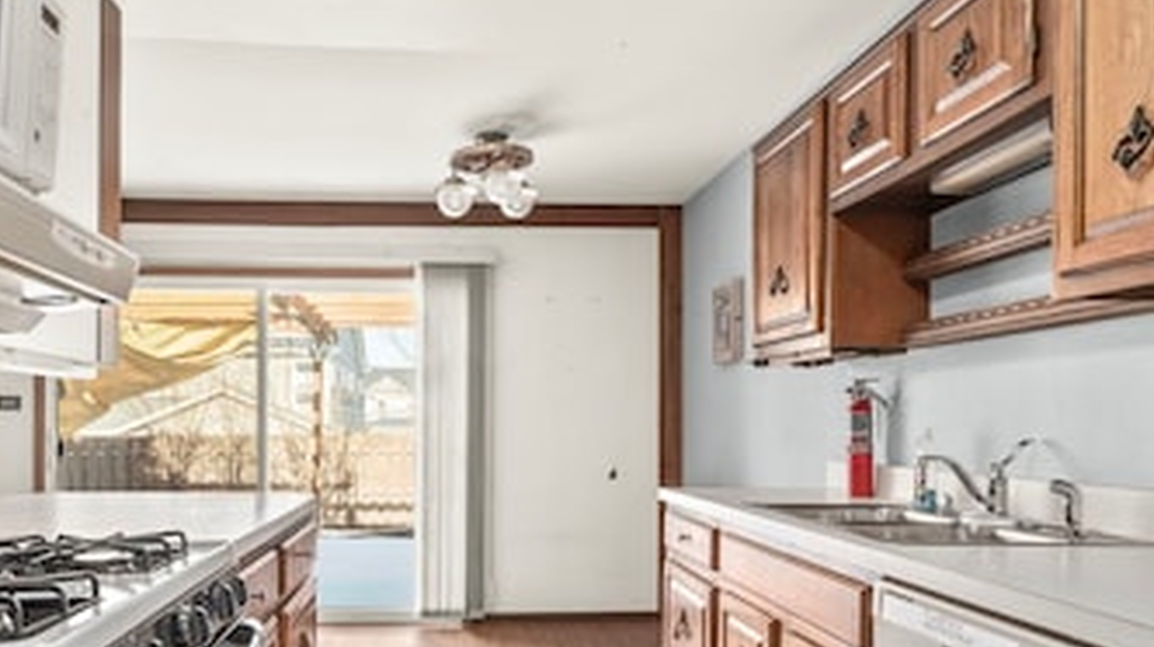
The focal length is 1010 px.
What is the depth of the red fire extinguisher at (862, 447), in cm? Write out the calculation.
Endpoints: (862, 381), (861, 499)
Real size ≈ 35.7 cm
Size in pixels = √((862 - 861)² + (499 - 381)²) = 118 px
Distance from the camera = focal length × real size / size in pixels = 1010 × 35.7 / 118 = 305.6 cm
